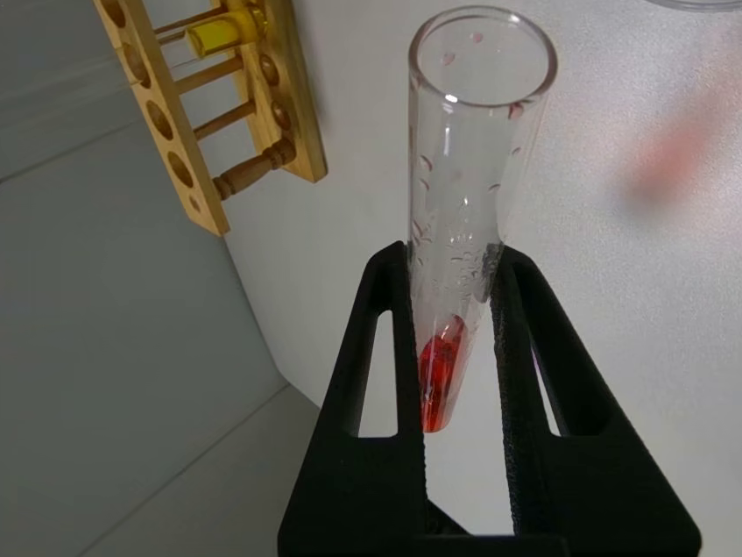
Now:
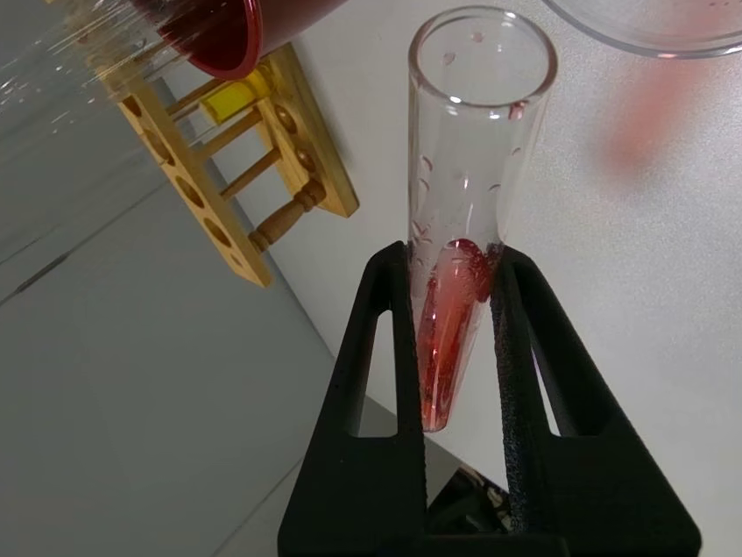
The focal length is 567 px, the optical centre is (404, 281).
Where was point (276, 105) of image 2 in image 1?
[261, 53]
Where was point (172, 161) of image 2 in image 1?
[147, 83]
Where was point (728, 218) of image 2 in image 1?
[694, 206]
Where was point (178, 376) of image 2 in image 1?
[102, 333]
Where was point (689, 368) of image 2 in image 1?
[631, 360]
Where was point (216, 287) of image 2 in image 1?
[158, 246]
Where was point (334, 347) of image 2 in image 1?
[270, 329]
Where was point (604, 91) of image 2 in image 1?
[598, 68]
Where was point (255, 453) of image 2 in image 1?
[171, 427]
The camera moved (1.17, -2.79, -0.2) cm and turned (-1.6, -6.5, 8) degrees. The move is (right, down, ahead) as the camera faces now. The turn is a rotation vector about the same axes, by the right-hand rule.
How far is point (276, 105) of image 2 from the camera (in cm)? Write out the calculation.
Match in image 1: (261, 53)
Lens distortion: small
With the camera's turn undone = (261, 53) rotated by (1.6, 6.5, -8) degrees = (296, 58)
Parallax in y = 58 − 105 = -47 px
Pixels from centre = 58 − 281 = -223 px
Depth = (focal length × move down − pixels from centre × move ahead) / parallax = (567 × (-2.79) − (-223) × (-0.2)) / (-47) = (-1581.93 − 44.6) / (-47) = -1626.53 / (-47) = 34.6 cm
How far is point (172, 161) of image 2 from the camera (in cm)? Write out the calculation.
Match in image 1: (147, 83)
Lens distortion: small
With the camera's turn undone = (147, 83) rotated by (1.6, 6.5, -8) degrees = (194, 107)
Parallax in y = 107 − 161 = -54 px
Pixels from centre = 107 − 281 = -174 px
Depth = (focal length × move down − pixels from centre × move ahead) / parallax = (567 × (-2.79) − (-174) × (-0.2)) / (-54) = (-1581.93 − 34.8) / (-54) = -1616.73 / (-54) = 29.9 cm
